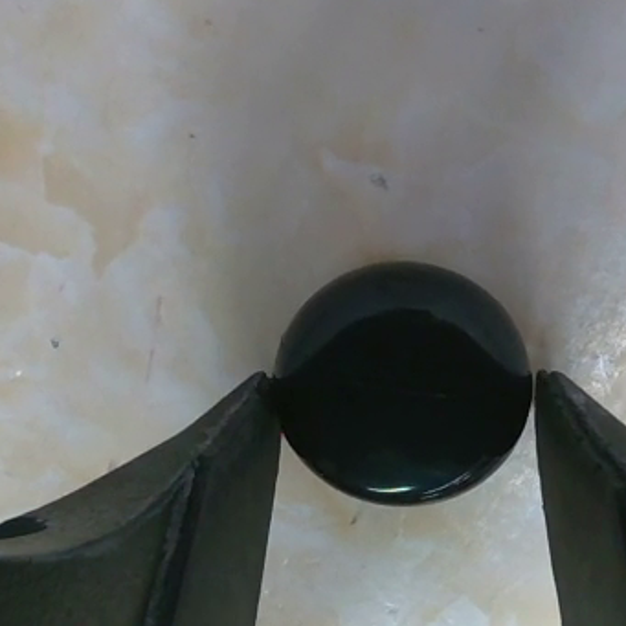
Q1. I'm about to grab the glossy round black disc at pixel 402,373. How wide is it (millimeters)? Roughly is fine.
A1. 47

Q2. Need depth of the glossy round black disc at pixel 402,373 from the camera. Measure in millimeters. Roughly is fine.
A2. 128

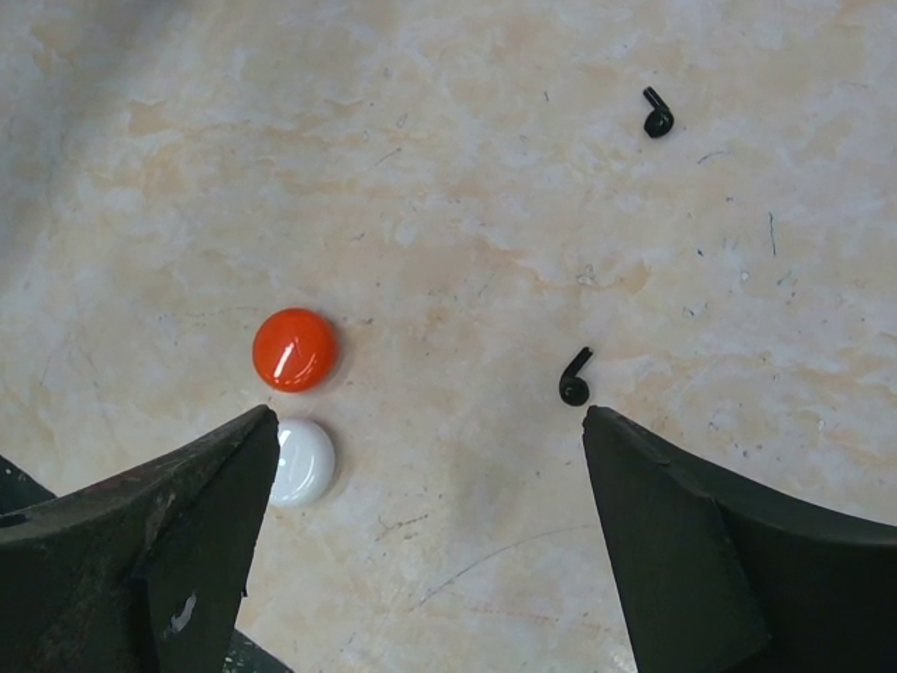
Q3. I'm about to grab the red disc at pixel 295,347. How wide is it (millimeters)? Roughly is fine.
A3. 48

Q4. Need depth of the red disc at pixel 295,347 from the camera. Measure in millimeters. Roughly is fine.
A4. 306

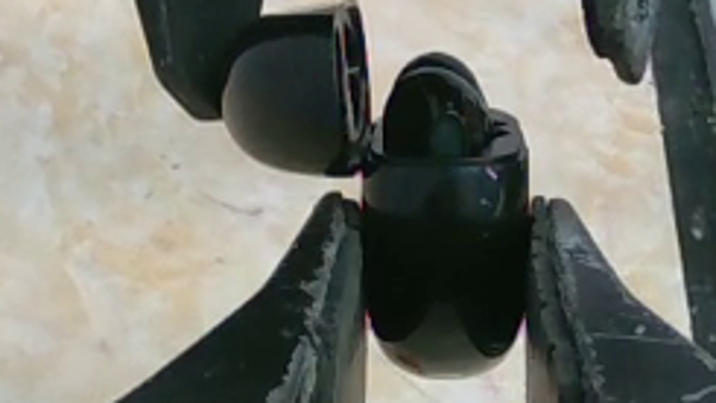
Q5. I'm about to grab the tiny black earbud at pixel 296,94. How wide is it (millimeters)? Roughly is fine.
A5. 17

Q6. Need depth of the tiny black earbud at pixel 296,94 from the camera. Measure in millimeters. Roughly is fine.
A6. 133

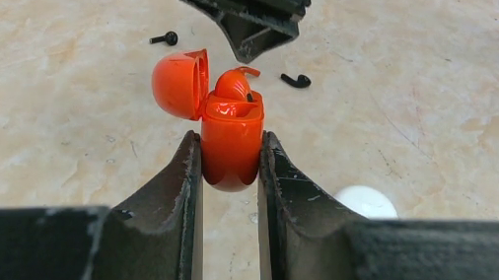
Q7. I'm about to grab the lid at pixel 181,74. How wide is it (millimeters)? Roughly is fine.
A7. 19

Q8. Need depth of the lid at pixel 181,74 from the camera. Measure in millimeters. Roughly is fine.
A8. 119

